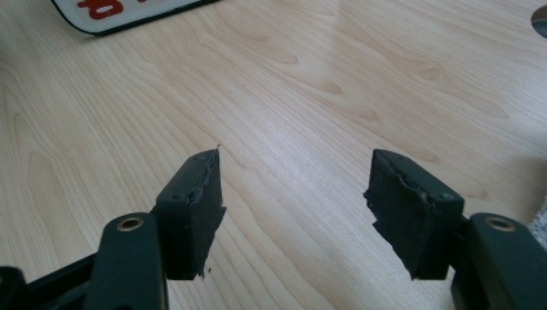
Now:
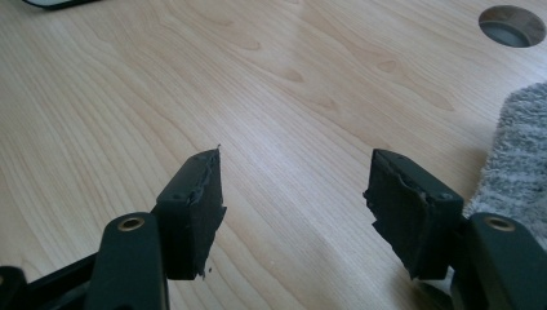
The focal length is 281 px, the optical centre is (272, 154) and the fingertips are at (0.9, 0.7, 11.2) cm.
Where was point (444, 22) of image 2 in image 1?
[490, 25]
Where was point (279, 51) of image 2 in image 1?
[316, 63]
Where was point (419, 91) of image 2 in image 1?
[468, 98]
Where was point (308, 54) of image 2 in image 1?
[347, 66]
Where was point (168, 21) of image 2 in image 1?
[206, 39]
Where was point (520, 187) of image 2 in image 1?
out of view
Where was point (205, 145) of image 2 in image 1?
[245, 158]
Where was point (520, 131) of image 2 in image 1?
out of view
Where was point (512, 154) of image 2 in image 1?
out of view
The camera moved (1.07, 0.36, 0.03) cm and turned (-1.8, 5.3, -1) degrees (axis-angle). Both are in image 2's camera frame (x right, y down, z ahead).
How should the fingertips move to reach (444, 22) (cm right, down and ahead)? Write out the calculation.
In image 1: (490, 25)
Lens distortion: small
Without the rotation = (490, 25) rotated by (1.8, -5.3, 1) degrees = (456, 26)
Disparity in x = 456 − 444 = 12 px
Pixels from centre = 456 − 272 = 184 px
Depth = (focal length × move right − pixels from centre × move ahead) / disparity = (281 × 1.07 − 184 × 0.03) / 12 = (300.67 − 5.52) / 12 = 295.15 / 12 = 24.6 cm
Right of the camera ≈ 15.2 cm
Down from the camera ≈ -11.7 cm
From the fingertips = (right, down, depth) − fingertips = (15.2, -11.7, 24.6) − (0.9, 0.7, 11.2) = (14.3, -12.4, 13.4) cm
Is that point where the fingertips would close? no
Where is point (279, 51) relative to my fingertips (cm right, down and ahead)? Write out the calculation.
In image 1: (316, 63)
Lens distortion: small
Without the rotation = (316, 63) rotated by (1.8, -5.3, 1) degrees = (292, 55)
Disparity in x = 292 − 279 = 13 px
Pixels from centre = 292 − 272 = 20 px
Depth = (focal length × move right − pixels from centre × move ahead) / disparity = (281 × 1.07 − 20 × 0.03) / 13 = (300.67 − 0.6) / 13 = 300.07 / 13 = 23.1 cm
Right of the camera ≈ 0.5 cm
Down from the camera ≈ -8.6 cm
From the fingertips = (right, down, depth) − fingertips = (0.5, -8.6, 23.1) − (0.9, 0.7, 11.2) = (-0.4, -9.3, 11.9) cm
Is that point where the fingertips would close? no
